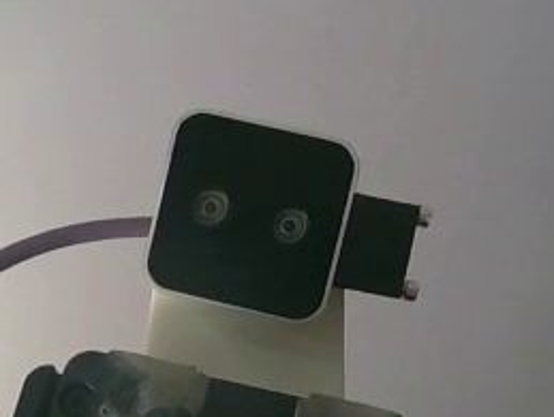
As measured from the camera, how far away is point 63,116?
0.655 metres

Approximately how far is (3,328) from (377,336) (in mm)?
299

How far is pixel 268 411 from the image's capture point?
16.8 centimetres

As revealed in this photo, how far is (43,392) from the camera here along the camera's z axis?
181 millimetres

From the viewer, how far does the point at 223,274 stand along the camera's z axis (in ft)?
0.623

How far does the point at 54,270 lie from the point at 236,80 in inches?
8.10

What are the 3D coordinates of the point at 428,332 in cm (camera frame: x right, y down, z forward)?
(11.7, 9.8, 65.9)

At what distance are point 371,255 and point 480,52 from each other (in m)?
0.497

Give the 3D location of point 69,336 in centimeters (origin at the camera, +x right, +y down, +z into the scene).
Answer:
(-16.6, 10.3, 65.4)

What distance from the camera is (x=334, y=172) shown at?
0.192 meters

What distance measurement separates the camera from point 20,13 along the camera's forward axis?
65.5cm

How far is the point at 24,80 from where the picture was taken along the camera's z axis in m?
0.655

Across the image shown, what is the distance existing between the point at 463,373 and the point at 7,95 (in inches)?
16.45

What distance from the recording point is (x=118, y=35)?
656 mm

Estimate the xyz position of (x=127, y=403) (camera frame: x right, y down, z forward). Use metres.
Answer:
(-0.026, 0.034, 0.141)

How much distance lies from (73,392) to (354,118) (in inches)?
19.84

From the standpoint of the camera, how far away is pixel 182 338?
19.8 centimetres
